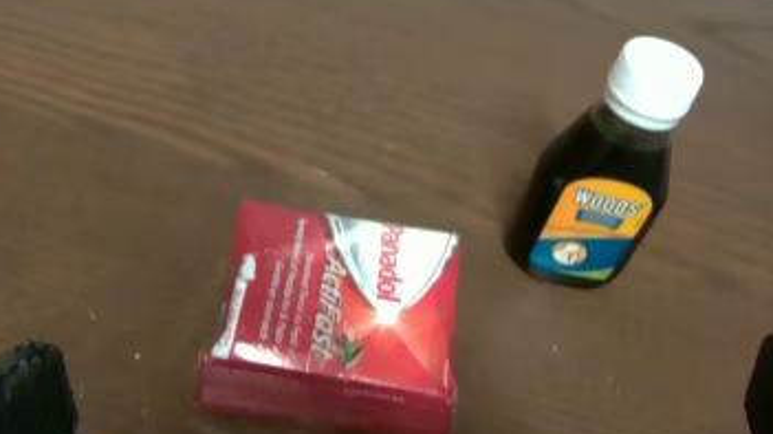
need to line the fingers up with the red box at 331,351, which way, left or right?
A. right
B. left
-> B
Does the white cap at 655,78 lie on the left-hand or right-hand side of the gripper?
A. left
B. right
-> B
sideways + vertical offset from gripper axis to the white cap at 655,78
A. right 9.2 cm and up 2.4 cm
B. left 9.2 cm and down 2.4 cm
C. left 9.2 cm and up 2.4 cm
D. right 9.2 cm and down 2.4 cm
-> D
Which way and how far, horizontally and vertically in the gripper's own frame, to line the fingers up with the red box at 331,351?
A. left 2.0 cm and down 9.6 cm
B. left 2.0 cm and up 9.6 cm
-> A
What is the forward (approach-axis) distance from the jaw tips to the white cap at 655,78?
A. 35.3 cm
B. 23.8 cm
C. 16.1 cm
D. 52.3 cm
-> C
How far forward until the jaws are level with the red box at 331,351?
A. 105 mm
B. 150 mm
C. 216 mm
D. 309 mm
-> A
